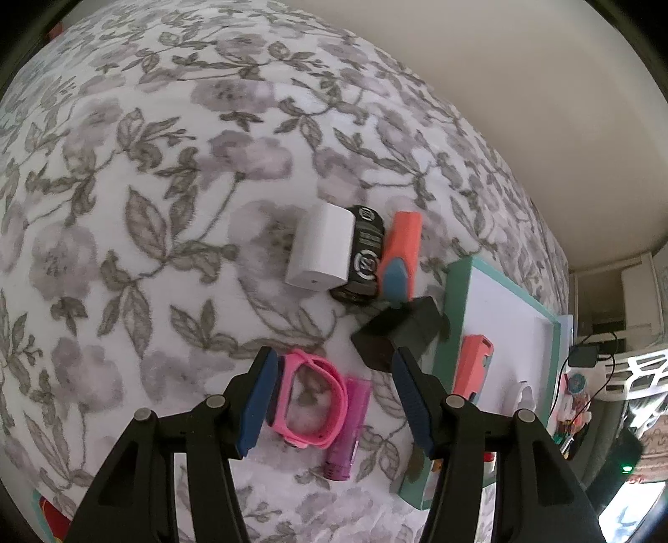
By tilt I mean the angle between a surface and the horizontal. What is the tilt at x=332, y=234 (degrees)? 2 degrees
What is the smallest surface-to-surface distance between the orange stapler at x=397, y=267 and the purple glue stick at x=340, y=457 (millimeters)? 54 mm
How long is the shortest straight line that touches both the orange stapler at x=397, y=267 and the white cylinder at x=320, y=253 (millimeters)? 23 mm
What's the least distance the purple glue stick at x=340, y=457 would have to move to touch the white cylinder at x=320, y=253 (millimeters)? 59 mm
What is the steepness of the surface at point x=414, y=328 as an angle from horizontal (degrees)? 7 degrees
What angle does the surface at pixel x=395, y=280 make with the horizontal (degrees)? 65 degrees
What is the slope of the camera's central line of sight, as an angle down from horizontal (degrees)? 63 degrees
